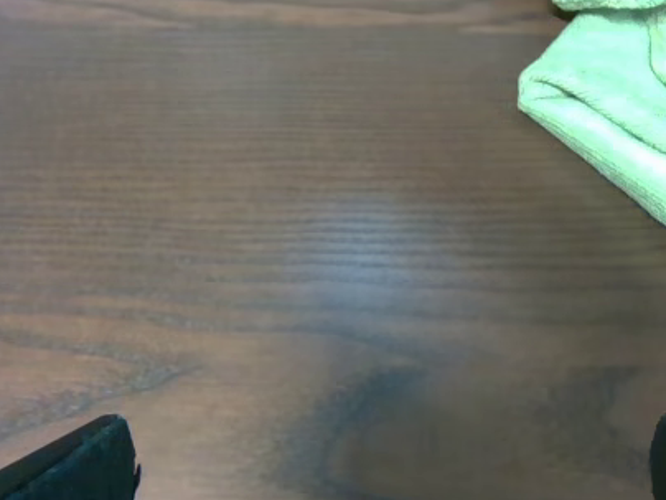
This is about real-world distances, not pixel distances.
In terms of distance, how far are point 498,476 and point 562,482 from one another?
0.02 metres

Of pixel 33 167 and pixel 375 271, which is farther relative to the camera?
pixel 33 167

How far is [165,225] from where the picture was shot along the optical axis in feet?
0.73

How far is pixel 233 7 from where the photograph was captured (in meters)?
0.29

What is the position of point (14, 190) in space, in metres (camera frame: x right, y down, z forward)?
(-0.132, -0.024, 0.235)

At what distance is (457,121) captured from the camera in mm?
243

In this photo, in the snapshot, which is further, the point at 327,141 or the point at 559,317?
the point at 327,141

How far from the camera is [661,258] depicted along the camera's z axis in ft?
0.66

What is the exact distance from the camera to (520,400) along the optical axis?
0.582ft

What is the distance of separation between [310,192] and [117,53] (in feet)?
0.42

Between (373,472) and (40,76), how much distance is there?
0.779 ft

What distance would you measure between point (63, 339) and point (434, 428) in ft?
0.44

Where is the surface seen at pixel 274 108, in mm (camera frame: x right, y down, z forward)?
(-26, -66, 252)

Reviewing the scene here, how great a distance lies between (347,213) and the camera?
0.22 meters

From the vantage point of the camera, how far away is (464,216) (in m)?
0.22

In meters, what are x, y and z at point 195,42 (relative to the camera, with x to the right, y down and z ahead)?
(-0.068, -0.104, 0.277)

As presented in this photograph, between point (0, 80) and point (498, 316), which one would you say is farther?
point (0, 80)

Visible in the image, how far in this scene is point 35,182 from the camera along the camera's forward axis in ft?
0.78

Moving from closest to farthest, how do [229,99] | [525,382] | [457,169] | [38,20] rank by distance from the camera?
[525,382], [457,169], [229,99], [38,20]

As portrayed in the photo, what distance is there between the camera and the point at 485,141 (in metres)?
0.24

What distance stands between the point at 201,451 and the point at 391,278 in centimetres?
8.9

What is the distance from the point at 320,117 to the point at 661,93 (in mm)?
151

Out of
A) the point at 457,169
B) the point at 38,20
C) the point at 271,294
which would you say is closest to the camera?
the point at 271,294
